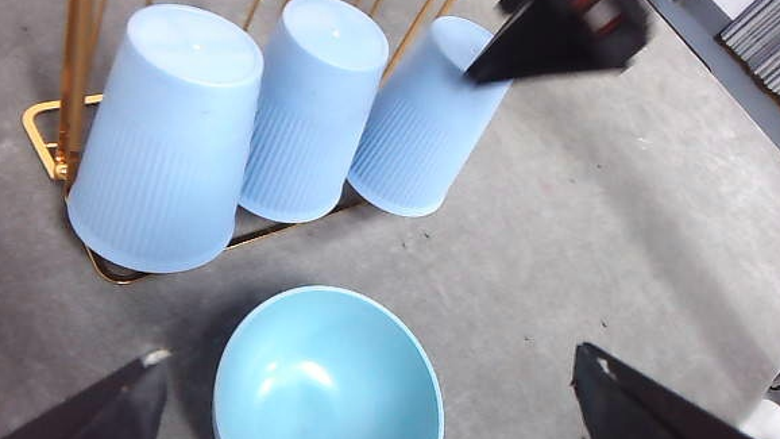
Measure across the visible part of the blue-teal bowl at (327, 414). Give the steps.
Actual size ≈ 11.7 cm
Edge pixels: (213, 411), (441, 411)
Apparent size = 441 - 213 = 228 px
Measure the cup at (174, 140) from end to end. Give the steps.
Actual size ≈ 12.7 cm
Edge pixels: (132, 267), (217, 16)
Apparent size = √((217 - 132)² + (267 - 16)²) = 265 px
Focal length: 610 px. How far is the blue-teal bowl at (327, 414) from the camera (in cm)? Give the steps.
Distance from the camera = focal length × actual size / apparent size = 610 × 11.7 / 228 = 31.3 cm
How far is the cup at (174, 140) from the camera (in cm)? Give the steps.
Distance from the camera = focal length × actual size / apparent size = 610 × 12.7 / 265 = 29.2 cm
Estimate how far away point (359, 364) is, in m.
0.351
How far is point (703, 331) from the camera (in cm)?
55.7
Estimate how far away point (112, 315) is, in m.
0.336
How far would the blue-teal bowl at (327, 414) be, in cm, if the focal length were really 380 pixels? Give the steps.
Distance from the camera = focal length × actual size / apparent size = 380 × 11.7 / 228 = 19.5 cm
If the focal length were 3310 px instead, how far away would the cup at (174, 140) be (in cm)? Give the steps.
Distance from the camera = focal length × actual size / apparent size = 3310 × 12.7 / 265 = 158.6 cm
